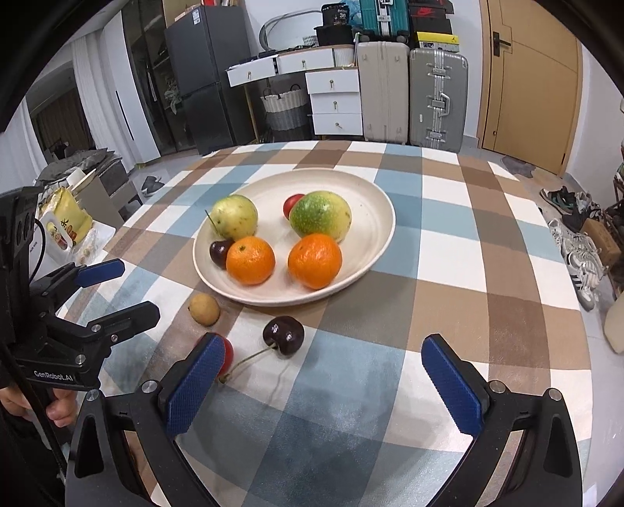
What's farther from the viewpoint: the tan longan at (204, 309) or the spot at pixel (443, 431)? tan longan at (204, 309)
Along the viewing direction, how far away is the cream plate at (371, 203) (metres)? 0.288
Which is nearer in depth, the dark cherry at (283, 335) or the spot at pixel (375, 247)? dark cherry at (283, 335)
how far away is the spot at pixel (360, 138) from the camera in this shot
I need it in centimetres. 169.7
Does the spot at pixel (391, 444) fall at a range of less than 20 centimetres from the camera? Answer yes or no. Yes
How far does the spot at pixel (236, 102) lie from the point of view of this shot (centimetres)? 174.8
